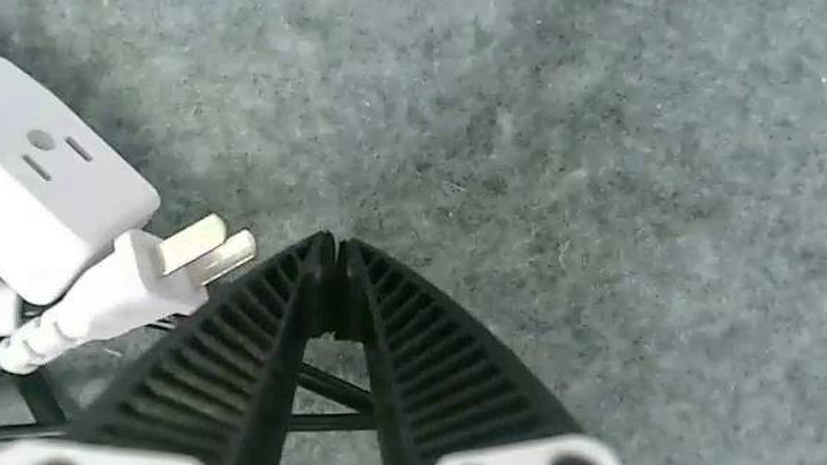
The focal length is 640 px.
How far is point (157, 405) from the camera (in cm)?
8.4
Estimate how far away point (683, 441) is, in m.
0.154
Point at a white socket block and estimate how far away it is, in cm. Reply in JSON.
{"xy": [20, 174], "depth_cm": 12.4}
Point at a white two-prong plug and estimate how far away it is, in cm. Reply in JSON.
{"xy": [150, 271], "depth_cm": 12.0}
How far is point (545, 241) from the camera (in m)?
0.155
